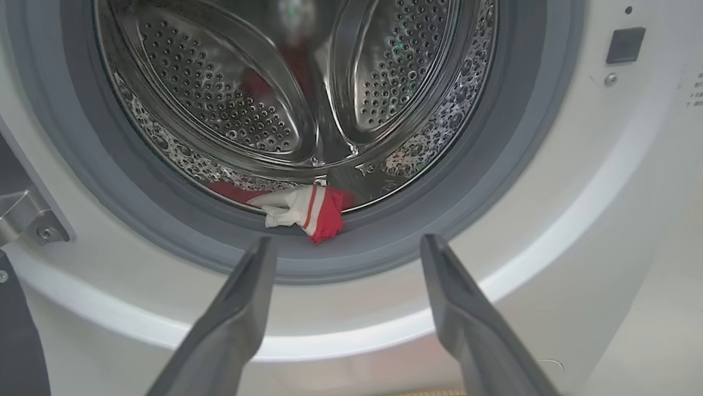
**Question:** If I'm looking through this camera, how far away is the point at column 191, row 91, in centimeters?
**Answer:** 48.0 cm

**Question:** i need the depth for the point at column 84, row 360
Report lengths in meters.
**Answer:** 0.268 m

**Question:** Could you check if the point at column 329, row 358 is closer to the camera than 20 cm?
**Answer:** no

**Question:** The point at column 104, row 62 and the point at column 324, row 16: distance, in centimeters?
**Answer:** 31.0 cm

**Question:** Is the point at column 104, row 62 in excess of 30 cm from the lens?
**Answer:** no

